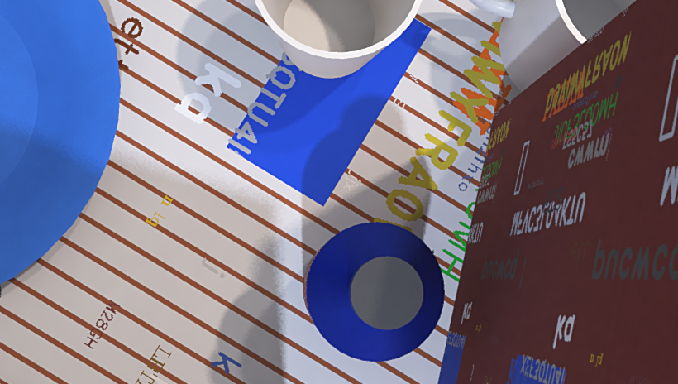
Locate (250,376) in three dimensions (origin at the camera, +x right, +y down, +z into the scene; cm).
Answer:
(-5.0, 10.5, 49.8)

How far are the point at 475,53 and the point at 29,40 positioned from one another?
0.862 ft

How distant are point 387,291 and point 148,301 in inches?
7.60

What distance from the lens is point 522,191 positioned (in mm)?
407

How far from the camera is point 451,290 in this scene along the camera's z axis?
510mm

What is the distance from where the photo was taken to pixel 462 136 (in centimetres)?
51.9

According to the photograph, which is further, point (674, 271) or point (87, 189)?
point (87, 189)

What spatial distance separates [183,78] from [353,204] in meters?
0.125

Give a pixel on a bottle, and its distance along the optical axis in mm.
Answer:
(374,291), 357 mm

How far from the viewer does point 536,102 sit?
1.381 feet

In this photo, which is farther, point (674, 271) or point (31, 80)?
point (31, 80)

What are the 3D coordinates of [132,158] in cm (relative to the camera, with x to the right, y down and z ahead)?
(-12.0, -1.9, 50.7)

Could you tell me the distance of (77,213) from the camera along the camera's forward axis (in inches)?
18.80

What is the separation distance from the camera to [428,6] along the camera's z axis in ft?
1.726

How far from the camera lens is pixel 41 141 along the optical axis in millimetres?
498

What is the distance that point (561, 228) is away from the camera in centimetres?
33.4

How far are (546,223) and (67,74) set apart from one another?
0.291 metres
